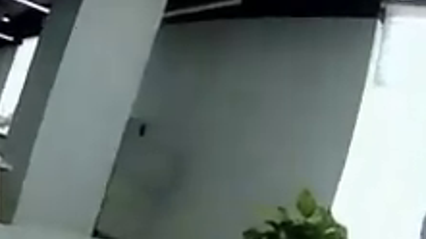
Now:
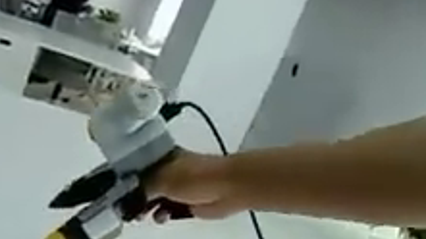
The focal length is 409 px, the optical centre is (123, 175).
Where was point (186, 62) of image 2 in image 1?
[33, 138]
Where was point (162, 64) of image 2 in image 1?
[11, 143]
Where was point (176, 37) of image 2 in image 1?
[22, 113]
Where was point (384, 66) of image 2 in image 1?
[231, 112]
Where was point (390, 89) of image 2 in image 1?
[239, 133]
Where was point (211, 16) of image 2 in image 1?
[54, 90]
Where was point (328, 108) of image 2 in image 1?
[180, 162]
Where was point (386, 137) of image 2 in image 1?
moved
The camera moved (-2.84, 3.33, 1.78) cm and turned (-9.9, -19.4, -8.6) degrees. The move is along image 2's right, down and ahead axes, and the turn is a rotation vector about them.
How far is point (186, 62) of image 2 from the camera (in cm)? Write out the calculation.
Same point in image 1: (33, 138)
Lens distortion: small
Without the rotation = (33, 138) rotated by (9.9, 19.4, 8.6) degrees = (184, 63)
Disparity in x = 184 − 186 = -2 px, too small to triangulate
Depth by eye ≈ 277.8 cm
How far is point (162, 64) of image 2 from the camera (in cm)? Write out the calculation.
Same point in image 1: (11, 143)
Lens distortion: small
Without the rotation = (11, 143) rotated by (9.9, 19.4, 8.6) degrees = (162, 66)
Disparity in y = 66 − 64 = 2 px, too small to triangulate
Depth by eye ≈ 311.6 cm
